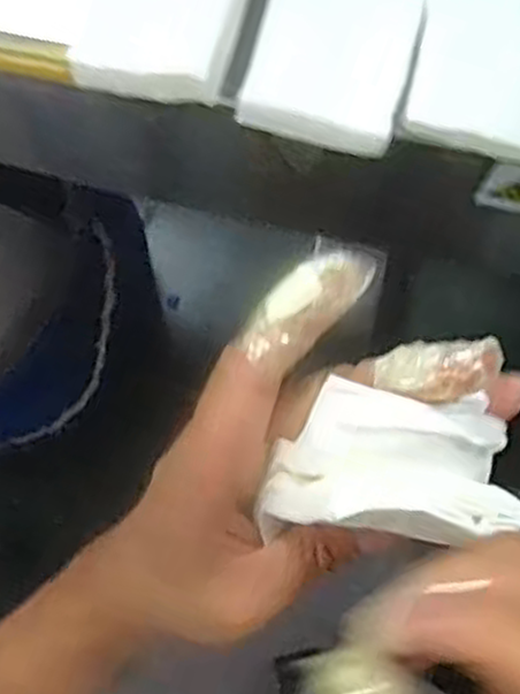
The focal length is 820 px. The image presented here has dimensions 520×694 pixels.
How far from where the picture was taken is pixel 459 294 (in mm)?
1450

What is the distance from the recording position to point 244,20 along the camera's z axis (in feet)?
1.338

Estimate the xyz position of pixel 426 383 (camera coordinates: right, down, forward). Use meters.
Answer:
(0.051, 0.011, 0.256)

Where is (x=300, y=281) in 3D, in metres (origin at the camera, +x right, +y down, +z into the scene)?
(0.013, -0.021, 0.264)

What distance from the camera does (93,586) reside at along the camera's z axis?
34.3cm

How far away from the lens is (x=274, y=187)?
105.1cm

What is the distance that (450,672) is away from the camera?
22.7cm

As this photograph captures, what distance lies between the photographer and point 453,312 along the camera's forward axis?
1454 millimetres

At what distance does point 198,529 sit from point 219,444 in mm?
34

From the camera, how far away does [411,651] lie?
0.757 feet

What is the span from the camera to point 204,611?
0.298 m

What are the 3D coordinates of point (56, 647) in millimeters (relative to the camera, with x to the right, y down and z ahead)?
(-87, 128, 349)

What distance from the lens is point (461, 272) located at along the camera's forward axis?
1443 mm
